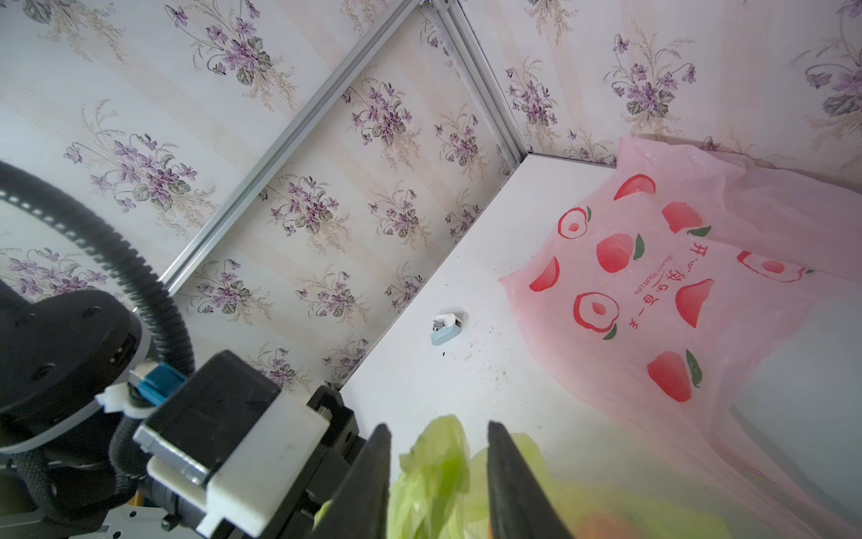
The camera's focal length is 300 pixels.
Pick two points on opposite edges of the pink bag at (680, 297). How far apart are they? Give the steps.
True span ≈ 38.2 cm
Opposite edges: (679, 468), (682, 145)
Span in pixels = √((682 − 679)² + (468 − 145)²) = 323 px
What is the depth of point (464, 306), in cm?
61.0
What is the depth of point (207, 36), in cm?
44.2
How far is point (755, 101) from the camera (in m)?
0.365
